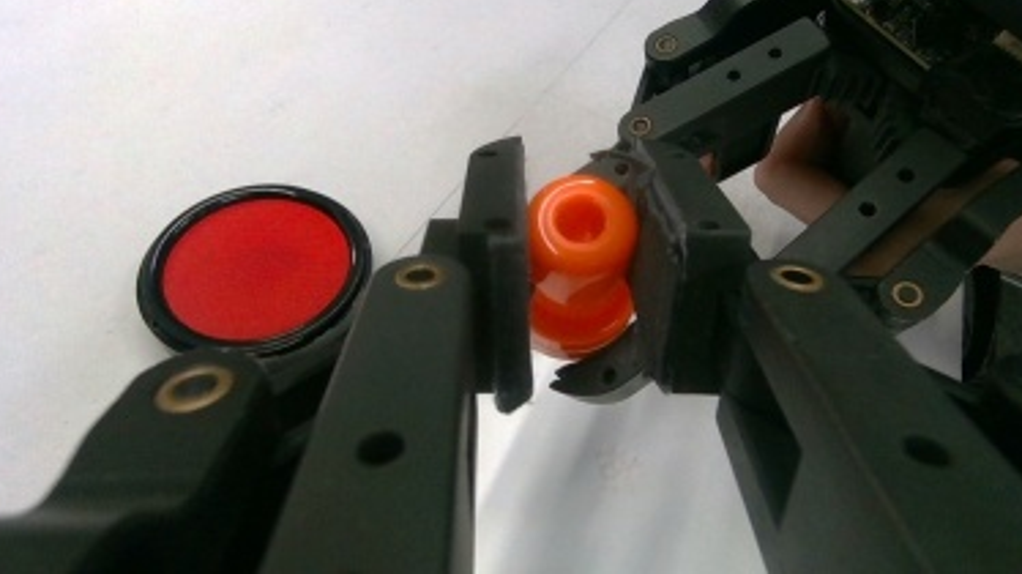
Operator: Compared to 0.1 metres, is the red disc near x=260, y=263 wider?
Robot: no
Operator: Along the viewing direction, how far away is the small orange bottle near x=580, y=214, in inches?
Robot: 4.1 inches
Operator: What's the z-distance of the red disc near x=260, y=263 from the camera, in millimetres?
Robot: 187 millimetres
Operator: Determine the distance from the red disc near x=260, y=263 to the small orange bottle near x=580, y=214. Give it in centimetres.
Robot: 12.7 centimetres
